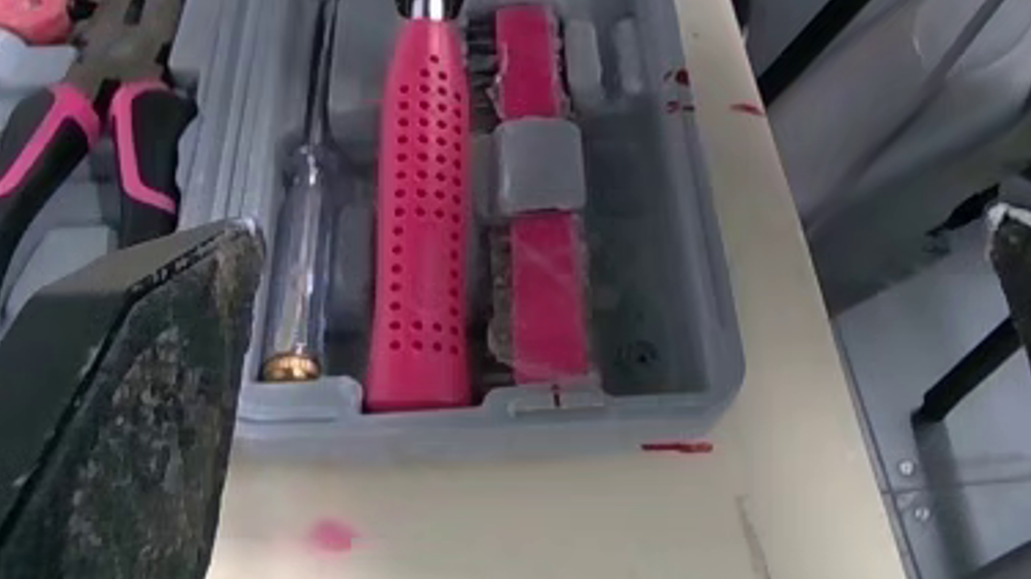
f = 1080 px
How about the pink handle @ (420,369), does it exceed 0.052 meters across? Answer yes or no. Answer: No
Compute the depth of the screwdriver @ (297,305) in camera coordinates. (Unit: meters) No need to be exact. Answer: 0.25 meters
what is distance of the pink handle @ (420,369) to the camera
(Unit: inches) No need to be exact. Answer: 9 inches
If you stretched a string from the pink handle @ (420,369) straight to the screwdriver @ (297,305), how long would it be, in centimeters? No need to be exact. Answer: 4 centimeters
